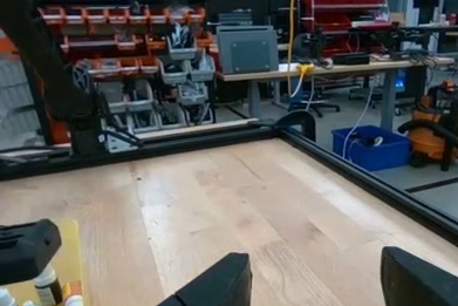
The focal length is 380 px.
Input: State the gripper-frame displacement from the fingertips to the yellow tray seen at <66, 260>. [cm]
Output: 21.0 centimeters left, then 12.4 centimeters down, then 21.1 centimeters forward
